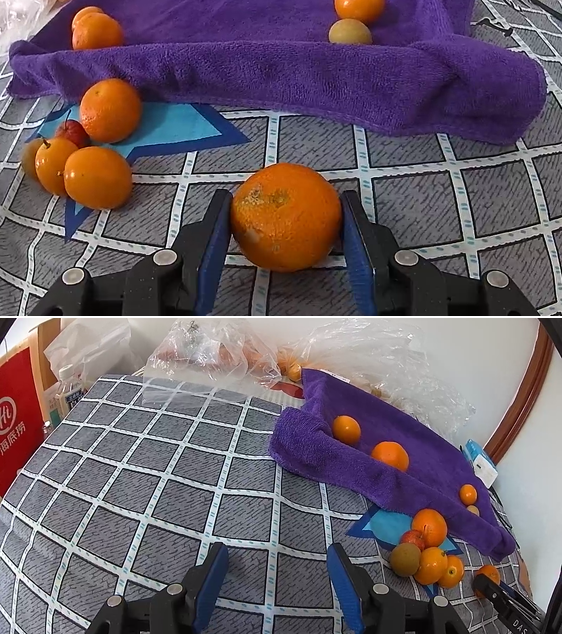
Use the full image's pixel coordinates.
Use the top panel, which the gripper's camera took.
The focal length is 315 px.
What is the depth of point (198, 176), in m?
0.146
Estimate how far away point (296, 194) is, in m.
0.101
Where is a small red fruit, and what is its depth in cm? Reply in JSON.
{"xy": [74, 132], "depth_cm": 15.6}
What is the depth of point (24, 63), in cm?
18.7
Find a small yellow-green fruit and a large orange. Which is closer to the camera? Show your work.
Small yellow-green fruit: pixel (350, 33), depth ≈ 17.1 cm
Large orange: pixel (286, 215), depth ≈ 9.6 cm
Depths: 9.6 < 17.1
Closer to the camera: large orange
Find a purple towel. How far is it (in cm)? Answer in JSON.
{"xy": [258, 11], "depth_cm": 23.2}
